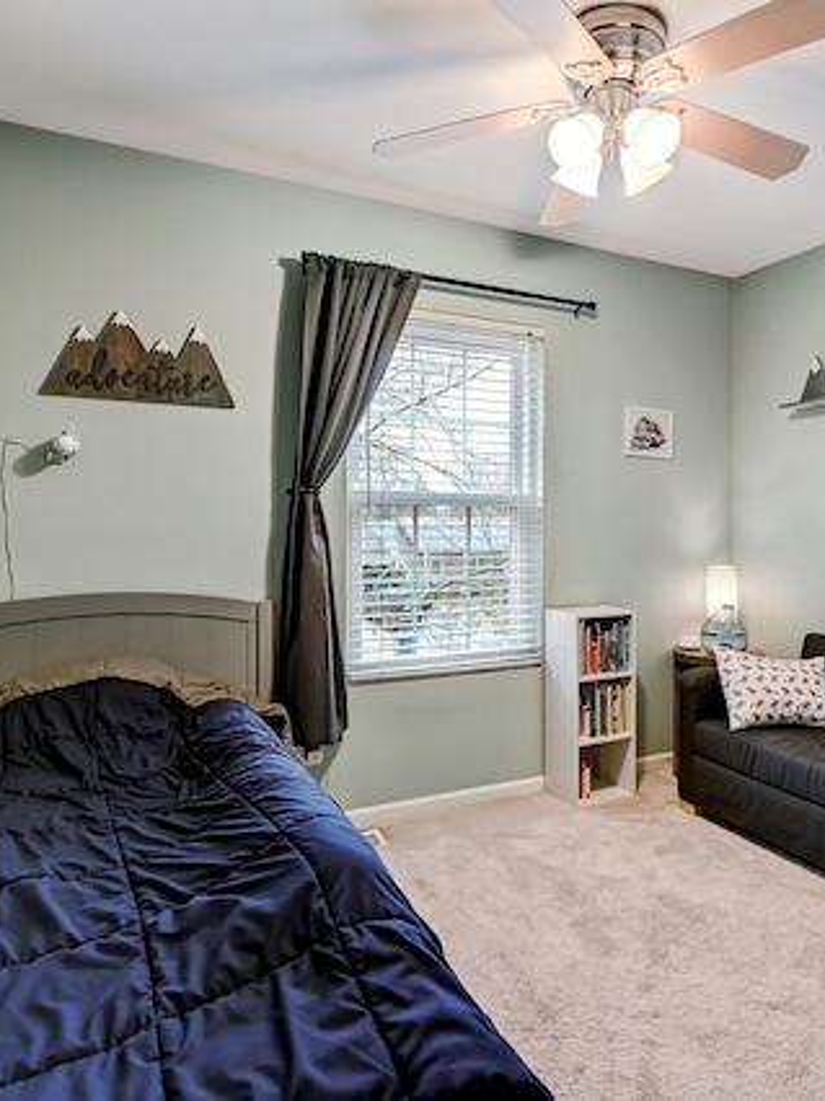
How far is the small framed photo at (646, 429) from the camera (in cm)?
404.3
